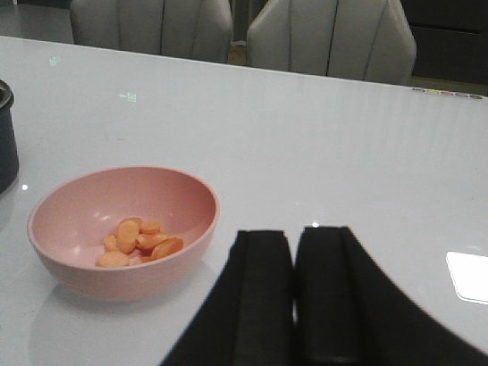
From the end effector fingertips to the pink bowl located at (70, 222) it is 0.290 metres.
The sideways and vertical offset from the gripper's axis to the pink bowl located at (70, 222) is 0.172 metres to the left and 0.111 metres down.
